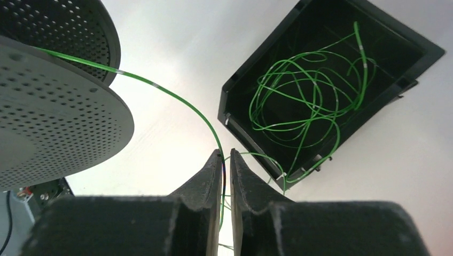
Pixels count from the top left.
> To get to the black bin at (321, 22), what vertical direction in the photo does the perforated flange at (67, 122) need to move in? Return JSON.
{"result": "up"}
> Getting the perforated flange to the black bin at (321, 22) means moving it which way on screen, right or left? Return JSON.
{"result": "right"}
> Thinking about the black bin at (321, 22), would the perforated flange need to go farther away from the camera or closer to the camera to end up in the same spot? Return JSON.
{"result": "farther"}
